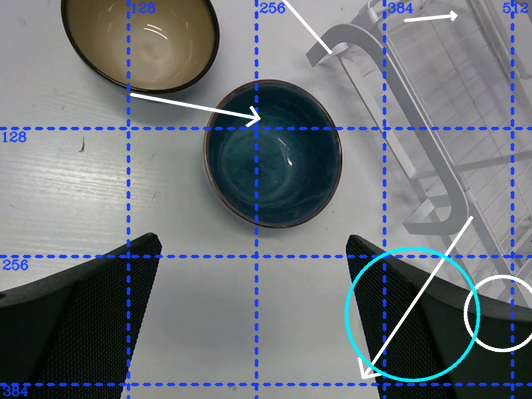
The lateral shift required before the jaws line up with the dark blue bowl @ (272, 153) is 1.3 cm right.
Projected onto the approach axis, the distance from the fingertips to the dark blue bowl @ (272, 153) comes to 19.1 cm.
